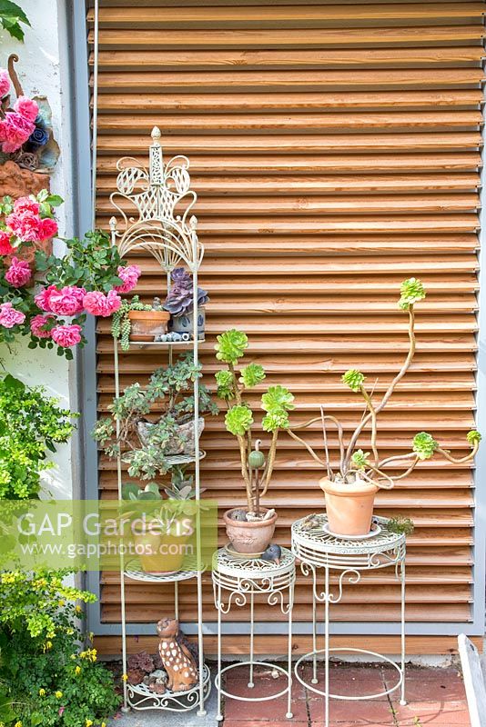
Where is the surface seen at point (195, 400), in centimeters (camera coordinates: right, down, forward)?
(-21, 16, 312)

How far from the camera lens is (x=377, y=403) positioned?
350cm

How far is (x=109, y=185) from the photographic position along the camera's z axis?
3.44 metres

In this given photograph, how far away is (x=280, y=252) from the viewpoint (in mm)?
3482

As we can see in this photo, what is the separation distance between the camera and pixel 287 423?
3049mm

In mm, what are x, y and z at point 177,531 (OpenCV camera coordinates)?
(-290, 737, 3148)

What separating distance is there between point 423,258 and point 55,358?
1.81m

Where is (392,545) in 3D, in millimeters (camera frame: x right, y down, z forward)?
(631, 769, 3023)

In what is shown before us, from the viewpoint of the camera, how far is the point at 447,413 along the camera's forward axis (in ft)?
11.6

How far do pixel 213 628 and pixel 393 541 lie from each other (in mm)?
1081

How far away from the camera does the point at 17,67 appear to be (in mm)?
3176

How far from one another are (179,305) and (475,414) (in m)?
1.55

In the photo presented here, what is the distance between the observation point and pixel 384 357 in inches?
139

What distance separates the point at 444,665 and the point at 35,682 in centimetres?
196

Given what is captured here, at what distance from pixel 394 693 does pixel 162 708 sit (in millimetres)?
1067

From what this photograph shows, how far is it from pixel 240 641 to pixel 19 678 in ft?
3.56

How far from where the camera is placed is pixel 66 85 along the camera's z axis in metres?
3.31

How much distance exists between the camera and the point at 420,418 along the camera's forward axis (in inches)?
139
